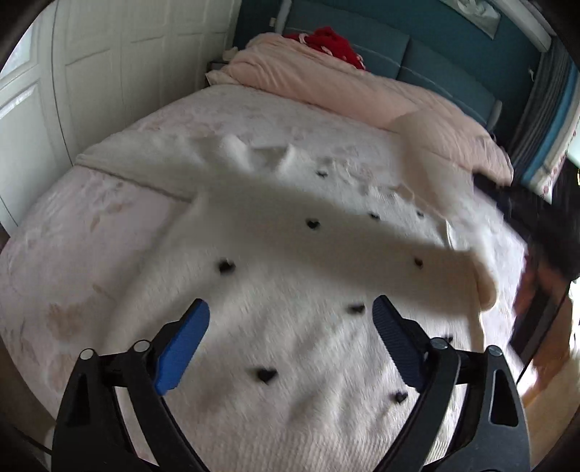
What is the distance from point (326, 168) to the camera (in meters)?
0.424

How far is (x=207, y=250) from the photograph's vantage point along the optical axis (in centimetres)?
24.9

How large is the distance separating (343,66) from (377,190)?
880 mm

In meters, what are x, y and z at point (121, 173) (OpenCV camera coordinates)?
(-0.286, -0.107, 0.290)

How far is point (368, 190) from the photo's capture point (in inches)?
15.93

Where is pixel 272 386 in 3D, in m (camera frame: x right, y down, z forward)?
(-0.015, 0.133, 0.165)

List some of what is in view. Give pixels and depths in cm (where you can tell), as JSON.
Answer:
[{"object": "white fluffy sweater", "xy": [290, 276], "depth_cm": 24.6}, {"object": "bed cover", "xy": [73, 254]}, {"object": "rolled pink duvet", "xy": [344, 87], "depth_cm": 68.1}, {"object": "red garment", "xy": [334, 44]}, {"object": "teal headboard", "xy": [435, 55]}]

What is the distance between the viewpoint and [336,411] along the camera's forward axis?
0.158m

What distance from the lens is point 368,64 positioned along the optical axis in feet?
3.804

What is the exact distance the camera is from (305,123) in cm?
57.4

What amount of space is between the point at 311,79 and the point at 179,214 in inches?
28.50

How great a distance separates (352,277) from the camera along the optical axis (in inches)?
10.47

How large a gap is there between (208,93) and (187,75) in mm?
943

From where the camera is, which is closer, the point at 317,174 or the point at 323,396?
the point at 323,396

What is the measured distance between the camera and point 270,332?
19.9 cm

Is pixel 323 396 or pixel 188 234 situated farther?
pixel 188 234

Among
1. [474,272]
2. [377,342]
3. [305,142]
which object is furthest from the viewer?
[305,142]

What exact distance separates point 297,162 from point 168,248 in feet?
0.938
